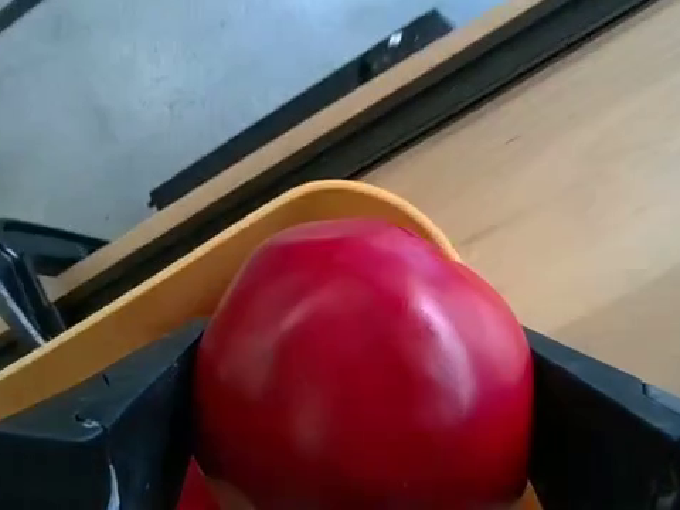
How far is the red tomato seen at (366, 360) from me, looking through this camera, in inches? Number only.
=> 2.7
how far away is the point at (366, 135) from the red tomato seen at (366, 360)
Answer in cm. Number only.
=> 15.9
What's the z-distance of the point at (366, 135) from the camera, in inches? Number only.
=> 8.3
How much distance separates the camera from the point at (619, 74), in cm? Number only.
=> 21.2
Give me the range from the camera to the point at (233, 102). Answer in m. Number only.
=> 1.086
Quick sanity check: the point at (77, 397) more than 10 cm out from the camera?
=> No.
